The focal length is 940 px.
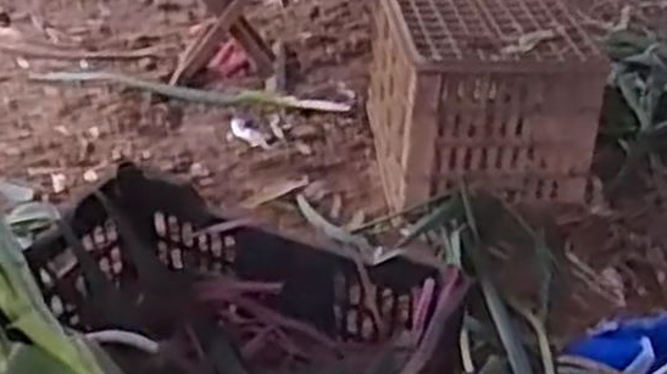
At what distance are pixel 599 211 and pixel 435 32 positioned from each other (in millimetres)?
463

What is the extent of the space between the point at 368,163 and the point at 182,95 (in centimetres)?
43.5

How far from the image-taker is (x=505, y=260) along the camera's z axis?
1.49 metres

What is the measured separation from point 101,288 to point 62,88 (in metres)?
0.93

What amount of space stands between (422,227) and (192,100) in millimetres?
628

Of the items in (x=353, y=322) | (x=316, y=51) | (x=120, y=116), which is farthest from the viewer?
(x=316, y=51)

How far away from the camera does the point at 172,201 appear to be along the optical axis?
112.5 cm

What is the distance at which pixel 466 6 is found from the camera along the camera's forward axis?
1.68 m

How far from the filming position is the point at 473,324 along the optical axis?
1.33 m

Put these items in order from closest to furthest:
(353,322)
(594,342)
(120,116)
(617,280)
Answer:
(353,322) → (594,342) → (617,280) → (120,116)

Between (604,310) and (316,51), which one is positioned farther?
(316,51)

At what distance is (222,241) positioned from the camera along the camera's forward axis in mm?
1168

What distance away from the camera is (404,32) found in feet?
5.10

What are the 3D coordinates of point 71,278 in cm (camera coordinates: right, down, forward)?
(-30.2, 10.6, 112.5)

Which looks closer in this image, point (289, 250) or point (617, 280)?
point (289, 250)

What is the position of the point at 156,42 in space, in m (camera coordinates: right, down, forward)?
(-0.411, -0.340, 2.251)

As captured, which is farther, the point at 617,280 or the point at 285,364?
the point at 617,280

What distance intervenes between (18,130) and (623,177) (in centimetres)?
114.9

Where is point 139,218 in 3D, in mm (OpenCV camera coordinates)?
(-230, 38, 1152)

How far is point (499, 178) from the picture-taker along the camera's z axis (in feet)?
5.14

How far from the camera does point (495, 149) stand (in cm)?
154.5

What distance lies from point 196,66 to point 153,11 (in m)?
0.40

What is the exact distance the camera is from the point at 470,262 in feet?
4.68
